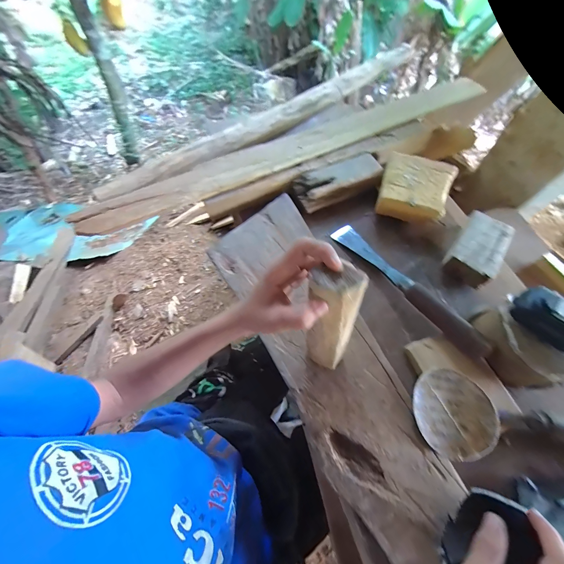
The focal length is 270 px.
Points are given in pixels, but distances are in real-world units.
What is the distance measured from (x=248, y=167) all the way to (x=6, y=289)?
5.381ft

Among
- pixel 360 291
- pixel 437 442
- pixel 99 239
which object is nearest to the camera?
pixel 360 291

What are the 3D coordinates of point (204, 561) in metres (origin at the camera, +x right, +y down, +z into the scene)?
(-0.061, 0.222, 0.214)

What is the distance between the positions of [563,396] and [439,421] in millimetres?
171

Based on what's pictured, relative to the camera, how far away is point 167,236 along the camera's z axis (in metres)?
1.62

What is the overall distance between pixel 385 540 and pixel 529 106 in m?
0.76

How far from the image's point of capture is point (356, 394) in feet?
1.05

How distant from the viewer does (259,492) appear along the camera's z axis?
34.2cm

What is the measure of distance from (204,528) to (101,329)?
1.18 meters

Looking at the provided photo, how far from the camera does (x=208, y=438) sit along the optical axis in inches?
13.52

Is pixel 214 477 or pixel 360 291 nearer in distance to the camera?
pixel 360 291

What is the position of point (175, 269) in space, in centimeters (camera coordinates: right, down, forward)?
(-55.0, -6.3, 139.2)

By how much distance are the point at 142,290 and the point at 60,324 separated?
356 millimetres

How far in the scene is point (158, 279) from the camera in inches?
53.17

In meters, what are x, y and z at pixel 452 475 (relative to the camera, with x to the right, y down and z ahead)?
(0.178, 0.202, 0.280)

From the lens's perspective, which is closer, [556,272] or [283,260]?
[283,260]

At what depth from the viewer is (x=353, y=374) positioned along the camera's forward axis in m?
0.33

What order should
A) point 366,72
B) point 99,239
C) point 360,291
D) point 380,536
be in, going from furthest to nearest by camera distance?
point 99,239
point 366,72
point 380,536
point 360,291

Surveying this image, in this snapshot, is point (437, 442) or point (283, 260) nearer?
point (283, 260)

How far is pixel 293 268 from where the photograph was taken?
236 millimetres

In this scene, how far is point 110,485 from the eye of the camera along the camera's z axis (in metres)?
0.19

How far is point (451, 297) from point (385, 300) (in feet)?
0.33

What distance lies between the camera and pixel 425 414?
30.0 centimetres
